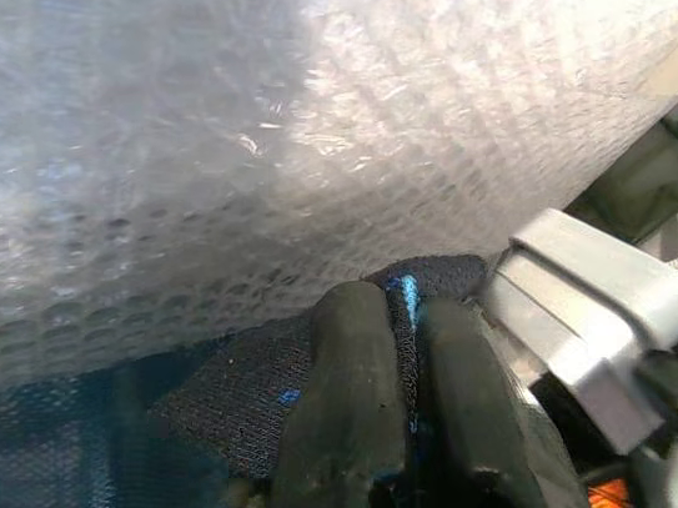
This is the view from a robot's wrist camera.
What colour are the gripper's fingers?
Black or dark grey
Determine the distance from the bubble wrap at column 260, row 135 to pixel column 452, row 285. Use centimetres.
About 5.1 centimeters.
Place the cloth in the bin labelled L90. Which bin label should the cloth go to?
L90
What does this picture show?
A close-up of two dark gripper fingers at a piece of dark knitted fabric, next to a large sheet of bubble wrap.
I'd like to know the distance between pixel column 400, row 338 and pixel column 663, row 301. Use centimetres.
Around 4.5 centimeters, point to point.
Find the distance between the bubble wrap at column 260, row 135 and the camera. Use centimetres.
I'd estimate 10.2 centimeters.
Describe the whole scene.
Translucent bubble wrap fills the upper part of the view, with bright light shining on it. Below it, two dark gripper fingers are at a dark fabric with blue marks, and a silvery blocky part sits to the right. Blue mesh-like material is at the lower left, and a bit of orange shows at the bottom right.
